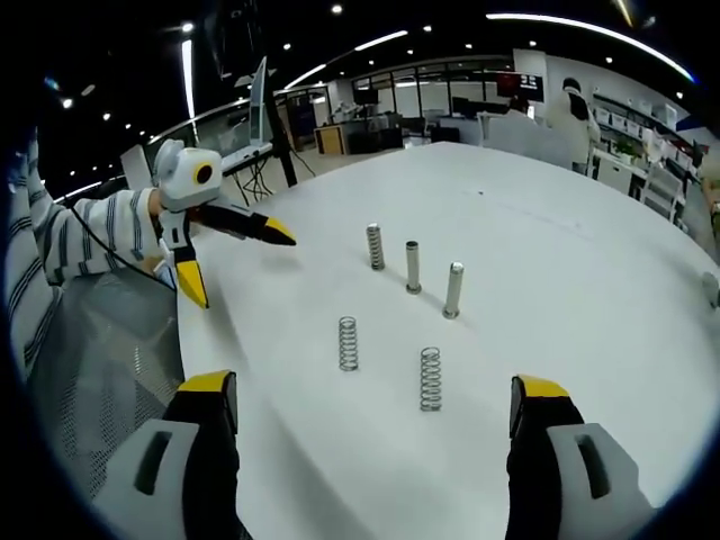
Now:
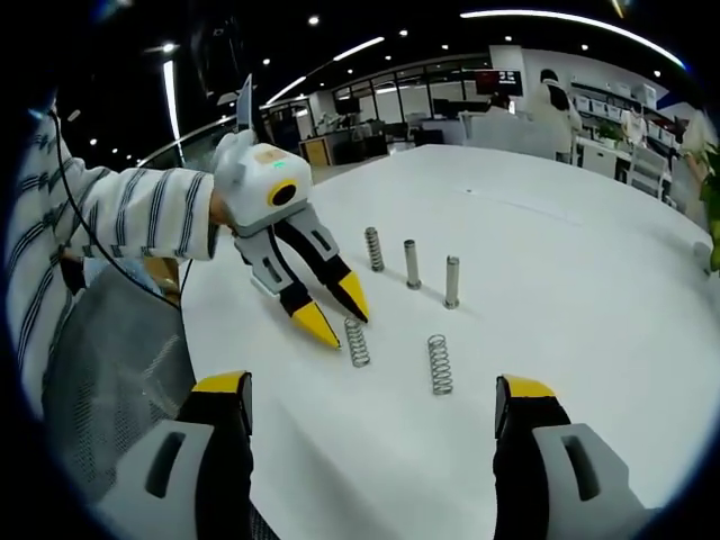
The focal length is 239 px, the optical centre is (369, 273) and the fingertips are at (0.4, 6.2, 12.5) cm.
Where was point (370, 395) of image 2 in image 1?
[356, 402]
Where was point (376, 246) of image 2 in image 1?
[377, 244]
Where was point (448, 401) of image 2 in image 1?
[436, 416]
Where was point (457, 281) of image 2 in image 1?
[459, 291]
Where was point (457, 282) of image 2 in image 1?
[459, 292]
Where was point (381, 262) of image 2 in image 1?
[382, 261]
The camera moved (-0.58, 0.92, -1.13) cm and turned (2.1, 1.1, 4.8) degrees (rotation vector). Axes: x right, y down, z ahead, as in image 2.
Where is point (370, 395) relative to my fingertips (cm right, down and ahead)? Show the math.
In image 1: (356, 402)
Lens distortion: too large to triangulate
Depth ≈ 17.9 cm
Right of the camera ≈ 0.1 cm
Down from the camera ≈ 10.0 cm
From the fingertips = (right, down, depth) - fingertips = (0.1, 10.0, 17.9) - (0.4, 6.2, 12.5) = (-0.3, 3.8, 5.4) cm
Between the fingers? no
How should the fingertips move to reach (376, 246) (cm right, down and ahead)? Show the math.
In image 1: (377, 244)
Lens distortion: small
With the camera's turn undone = (377, 244) rotated by (-2.1, -1.1, -4.8) degrees = (370, 252)
Disparity in x = 370 - 376 = -6 px, too small to triangulate
Depth ≈ 28.5 cm
Right of the camera = (x - centre x) * depth / focal length = (376 - 369) * 28.5 / 239 = 0.8 cm
Down from the camera = (y - centre y) * depth / focal length = (246 - 273) * 28.5 / 239 = -3.2 cm
From the fingertips = (right, down, depth) - fingertips = (0.8, -3.2, 28.5) - (0.4, 6.2, 12.5) = (0.4, -9.4, 16.0) cm
Between the fingers? no
